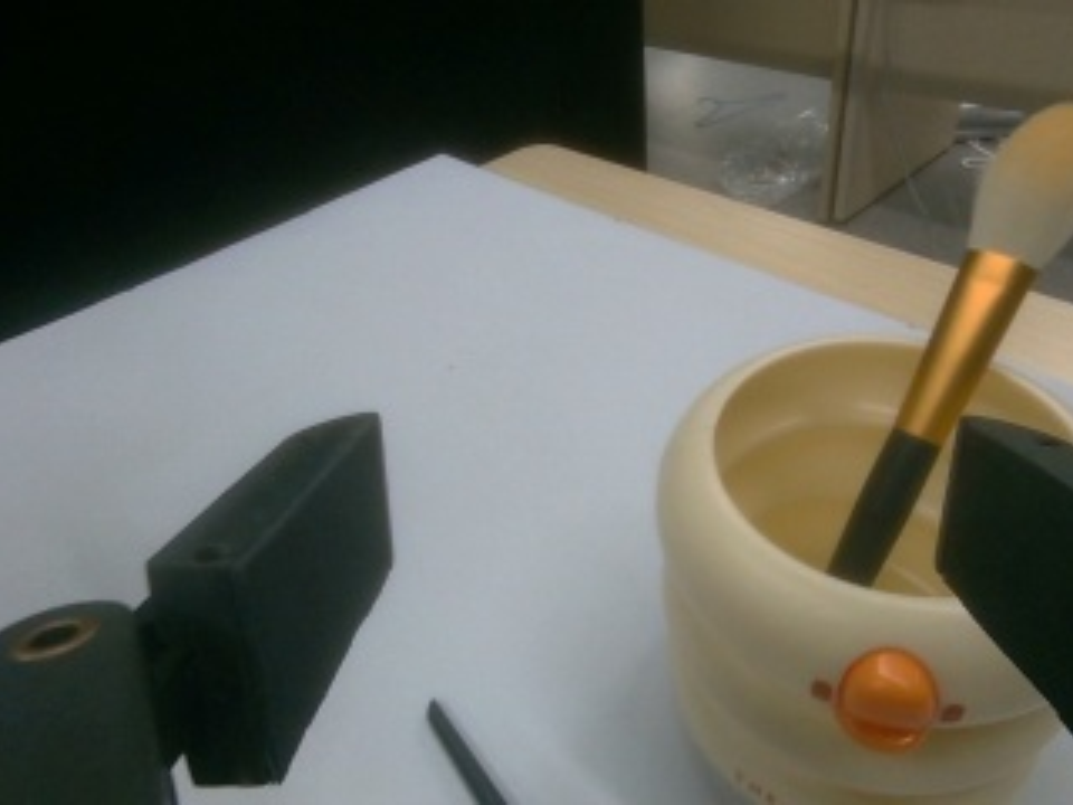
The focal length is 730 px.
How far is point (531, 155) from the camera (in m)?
0.61
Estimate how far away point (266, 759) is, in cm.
6.8
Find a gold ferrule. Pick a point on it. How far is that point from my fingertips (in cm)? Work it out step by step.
Where the fingertips would meet: at (653, 458), depth ≈ 11.2 cm
Gold ferrule: at (994, 280), depth ≈ 16.3 cm
Forward = object depth - fingertip depth = 16.3 - 11.2 = 5.1 cm
Right of the fingertips ≈ 8.1 cm
Down from the fingertips ≈ -3.6 cm
Total distance = √(forward² + right² + down²) = √(5.1² + 8.1² + (-3.6)²) = 10.2 cm
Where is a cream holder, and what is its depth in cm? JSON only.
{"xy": [813, 732], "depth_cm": 15.2}
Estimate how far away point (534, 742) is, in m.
0.22
